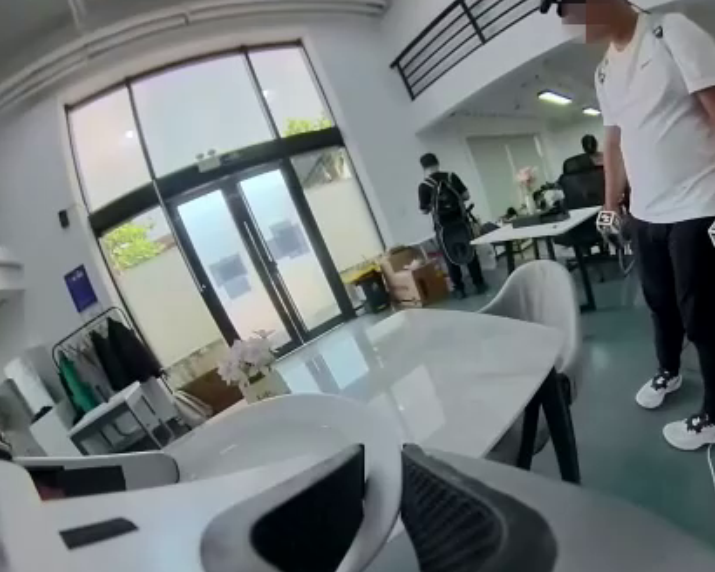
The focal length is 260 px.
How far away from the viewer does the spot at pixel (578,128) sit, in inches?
175.6
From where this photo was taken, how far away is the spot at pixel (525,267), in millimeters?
731
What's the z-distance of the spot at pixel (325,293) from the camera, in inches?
141.4
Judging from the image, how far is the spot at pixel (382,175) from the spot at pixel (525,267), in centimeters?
337.3
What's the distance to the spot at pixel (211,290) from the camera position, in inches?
119.0
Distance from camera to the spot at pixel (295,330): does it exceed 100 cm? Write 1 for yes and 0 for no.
1
